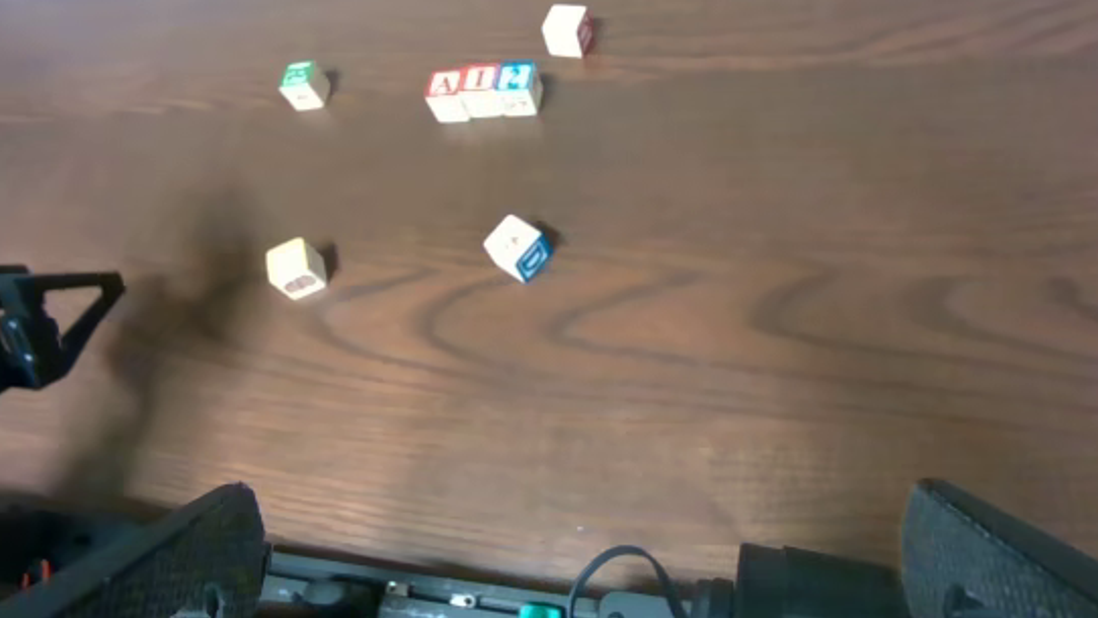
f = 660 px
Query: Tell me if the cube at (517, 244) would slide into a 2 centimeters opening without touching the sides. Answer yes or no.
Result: No.
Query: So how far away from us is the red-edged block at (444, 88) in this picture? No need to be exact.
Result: Maybe 54 centimeters.
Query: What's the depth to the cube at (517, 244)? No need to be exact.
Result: Roughly 45 centimeters from the viewpoint.
